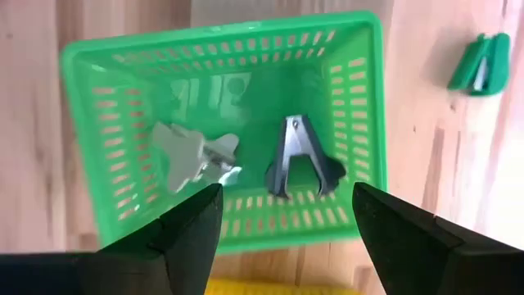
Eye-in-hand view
1. Distance from the end of the fingers to the grey staple remover at <192, 156>, please.
0.062 m
2. I want to touch the green staple remover at <483, 65>. How should I move, in my own frame?
right 0.131 m, up 0.046 m, forward 0.084 m
3. Please report the left/right offset of the dark staple remover at <295, 142> from the gripper.
right 0.009 m
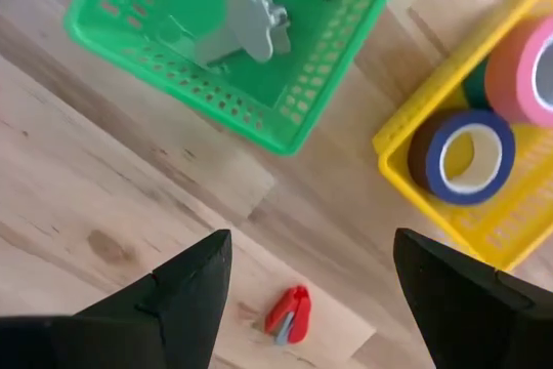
4. Distance from the end of the fingers to the tape rolls at <552, 67>, please.
0.188 m
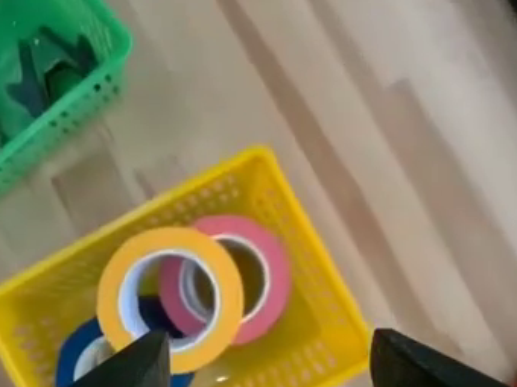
5. Distance from the end of the fingers to the tape rolls at <190, 301>, please.
0.123 m
